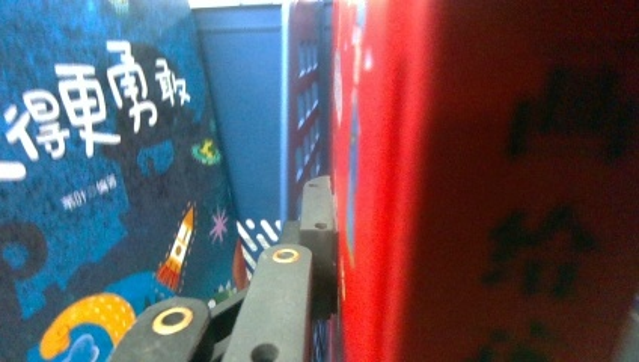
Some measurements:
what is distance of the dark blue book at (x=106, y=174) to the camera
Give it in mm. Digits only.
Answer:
121
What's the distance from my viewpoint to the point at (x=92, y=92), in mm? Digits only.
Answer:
115
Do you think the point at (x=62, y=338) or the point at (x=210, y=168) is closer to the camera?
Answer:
point at (x=62, y=338)
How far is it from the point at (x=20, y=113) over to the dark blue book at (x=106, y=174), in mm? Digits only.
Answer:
33
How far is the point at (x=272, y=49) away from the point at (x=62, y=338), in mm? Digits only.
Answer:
159
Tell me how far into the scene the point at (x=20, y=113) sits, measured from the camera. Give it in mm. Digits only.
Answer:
92
